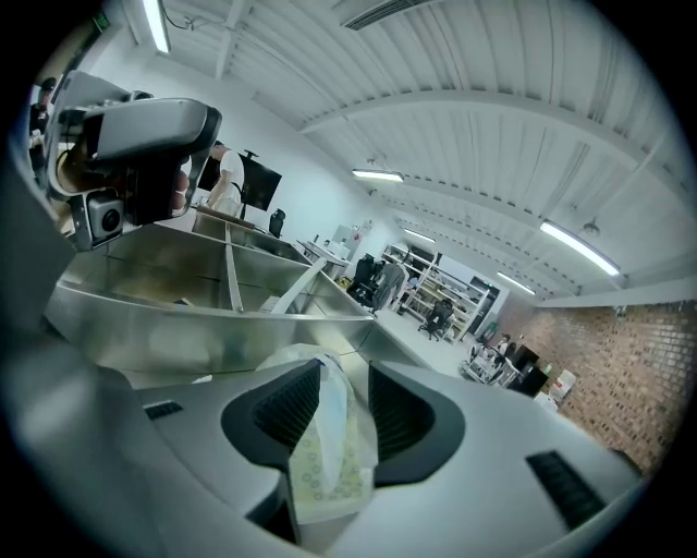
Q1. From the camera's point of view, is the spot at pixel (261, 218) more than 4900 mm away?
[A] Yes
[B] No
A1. B

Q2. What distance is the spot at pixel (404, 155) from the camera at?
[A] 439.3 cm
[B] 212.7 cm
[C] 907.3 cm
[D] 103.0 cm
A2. B

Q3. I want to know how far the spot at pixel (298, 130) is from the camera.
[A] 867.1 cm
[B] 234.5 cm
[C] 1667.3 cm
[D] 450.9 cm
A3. B

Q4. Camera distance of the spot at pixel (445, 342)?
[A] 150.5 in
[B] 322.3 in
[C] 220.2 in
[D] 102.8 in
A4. A

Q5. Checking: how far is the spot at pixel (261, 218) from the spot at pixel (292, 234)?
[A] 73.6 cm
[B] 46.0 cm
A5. A

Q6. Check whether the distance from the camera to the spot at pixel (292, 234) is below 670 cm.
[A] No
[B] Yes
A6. B

